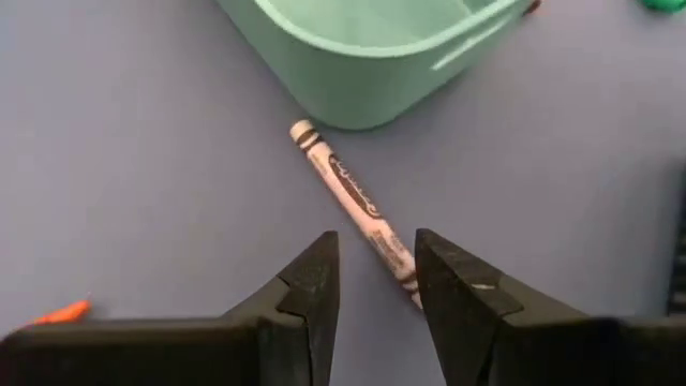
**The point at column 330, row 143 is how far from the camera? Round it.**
around 14 centimeters

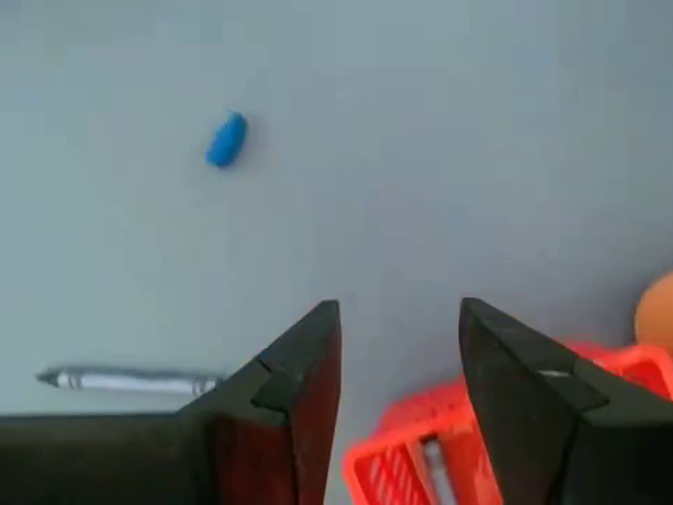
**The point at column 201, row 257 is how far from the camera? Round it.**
around 21 centimeters

